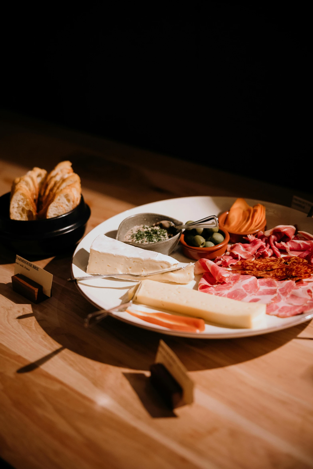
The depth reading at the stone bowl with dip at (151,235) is 63.8cm.
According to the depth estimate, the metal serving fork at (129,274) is 57.9cm from the camera.
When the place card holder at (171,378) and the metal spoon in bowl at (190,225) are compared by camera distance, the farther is the metal spoon in bowl.
